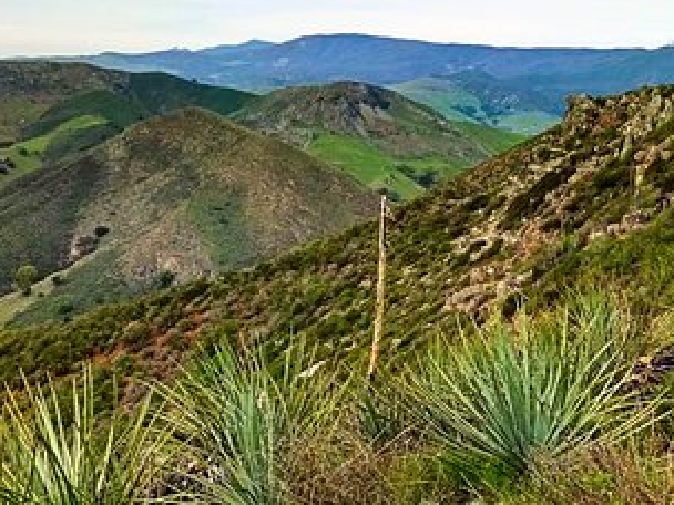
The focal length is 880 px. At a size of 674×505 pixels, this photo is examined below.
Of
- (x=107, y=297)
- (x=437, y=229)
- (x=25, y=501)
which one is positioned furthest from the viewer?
(x=107, y=297)

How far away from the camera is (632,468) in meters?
3.95

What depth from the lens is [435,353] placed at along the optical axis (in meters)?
6.82

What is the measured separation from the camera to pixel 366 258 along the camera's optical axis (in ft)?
84.4

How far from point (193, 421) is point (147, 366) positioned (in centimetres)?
1980

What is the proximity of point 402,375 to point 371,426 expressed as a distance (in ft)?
2.84

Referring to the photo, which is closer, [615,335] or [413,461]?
[413,461]

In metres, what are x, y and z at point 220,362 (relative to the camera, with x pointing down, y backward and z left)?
(0.72, -5.84, 0.76)

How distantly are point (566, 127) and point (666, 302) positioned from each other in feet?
73.1

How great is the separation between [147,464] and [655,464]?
277 cm

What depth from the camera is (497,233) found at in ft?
69.6

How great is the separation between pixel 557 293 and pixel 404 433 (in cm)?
775

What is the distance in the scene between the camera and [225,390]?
18.6ft

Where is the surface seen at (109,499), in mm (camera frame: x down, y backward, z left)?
(1305, -4732, 1197)

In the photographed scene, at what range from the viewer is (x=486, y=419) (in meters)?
5.16

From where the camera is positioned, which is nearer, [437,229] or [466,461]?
[466,461]

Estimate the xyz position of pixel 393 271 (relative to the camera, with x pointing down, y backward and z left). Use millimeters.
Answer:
(485, -22631, -1462)

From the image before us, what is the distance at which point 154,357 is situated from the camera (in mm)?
25770

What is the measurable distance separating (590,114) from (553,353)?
2456cm

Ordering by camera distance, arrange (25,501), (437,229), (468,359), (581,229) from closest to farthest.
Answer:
1. (25,501)
2. (468,359)
3. (581,229)
4. (437,229)

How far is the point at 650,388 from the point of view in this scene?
582 centimetres

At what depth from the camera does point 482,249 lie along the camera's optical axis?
20420mm

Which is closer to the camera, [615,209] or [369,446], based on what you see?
[369,446]
